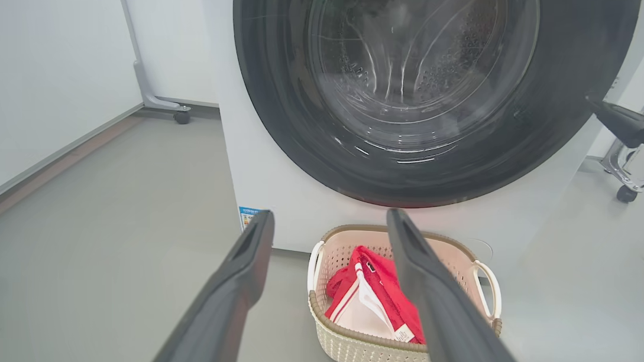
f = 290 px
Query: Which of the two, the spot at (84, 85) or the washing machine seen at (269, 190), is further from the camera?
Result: spot at (84, 85)
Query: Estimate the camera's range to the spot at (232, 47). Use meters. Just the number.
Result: 0.430
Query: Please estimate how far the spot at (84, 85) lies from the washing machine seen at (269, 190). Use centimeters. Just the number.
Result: 72.6
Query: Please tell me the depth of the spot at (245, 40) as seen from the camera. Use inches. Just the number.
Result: 15.9
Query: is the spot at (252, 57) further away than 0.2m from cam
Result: Yes.
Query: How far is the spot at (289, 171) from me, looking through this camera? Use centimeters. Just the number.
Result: 53.6
